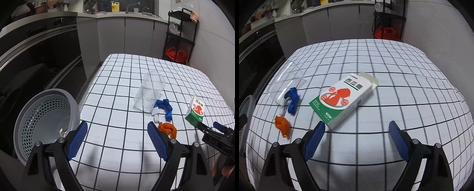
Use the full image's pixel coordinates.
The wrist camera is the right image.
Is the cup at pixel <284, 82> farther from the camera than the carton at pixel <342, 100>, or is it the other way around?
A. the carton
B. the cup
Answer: B. the cup
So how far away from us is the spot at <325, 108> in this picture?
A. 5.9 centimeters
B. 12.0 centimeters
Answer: B. 12.0 centimeters
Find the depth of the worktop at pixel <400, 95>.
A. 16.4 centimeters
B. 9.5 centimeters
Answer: A. 16.4 centimeters
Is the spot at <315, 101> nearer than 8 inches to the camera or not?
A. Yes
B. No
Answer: A. Yes
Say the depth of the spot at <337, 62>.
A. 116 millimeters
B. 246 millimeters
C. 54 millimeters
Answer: B. 246 millimeters
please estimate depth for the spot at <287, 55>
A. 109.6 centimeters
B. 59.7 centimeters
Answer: B. 59.7 centimeters
